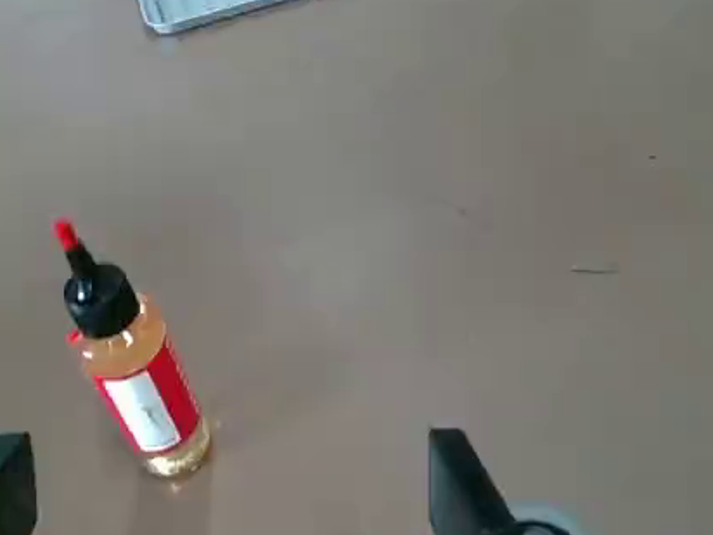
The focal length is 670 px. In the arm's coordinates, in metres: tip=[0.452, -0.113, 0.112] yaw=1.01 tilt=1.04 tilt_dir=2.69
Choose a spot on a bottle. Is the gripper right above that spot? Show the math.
Bottle: pixel (120, 341)
Where the gripper would land: below the picture
Offset right in the picture ≈ -0.052 m
Offset up in the picture ≈ 0.063 m
Picture right, in the arm's axes = (cos(yaw), sin(yaw)) = (cos(1.01), sin(1.01)) = (0.532, 0.847)
Picture up, in the arm's axes = (-sin(yaw), cos(yaw)) = (-0.847, 0.532)
Move = offset right · picture right + offset up · picture up = -0.052 · (0.532, 0.847) + 0.063 · (-0.847, 0.532) = (-0.081, -0.011) m
Target = tip + move = (0.452, -0.113) + (-0.081, -0.011) = (0.371, -0.124) m
Length of the move = √((-0.081)² + (-0.011)²) = 0.082 m
Lined up (within 0.02 m)? 0.082 ≥ 0.02, so no
